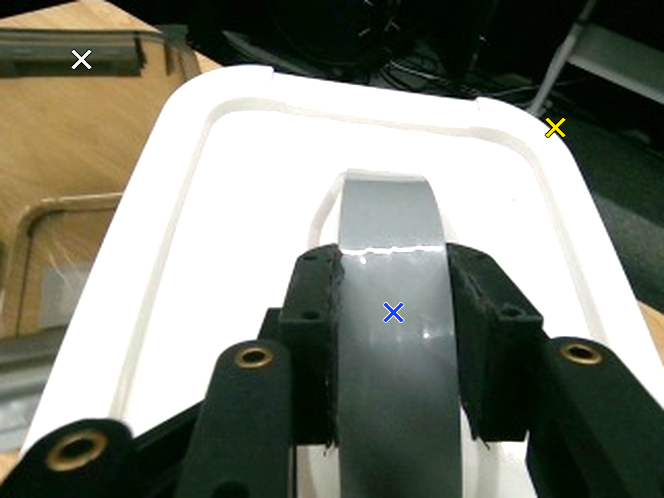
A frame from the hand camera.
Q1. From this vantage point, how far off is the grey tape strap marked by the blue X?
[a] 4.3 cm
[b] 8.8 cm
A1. [b] 8.8 cm

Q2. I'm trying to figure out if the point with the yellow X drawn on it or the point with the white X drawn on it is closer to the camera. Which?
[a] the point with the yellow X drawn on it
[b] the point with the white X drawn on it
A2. [b] the point with the white X drawn on it

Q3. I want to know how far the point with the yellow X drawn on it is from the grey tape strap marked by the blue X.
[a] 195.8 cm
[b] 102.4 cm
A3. [a] 195.8 cm

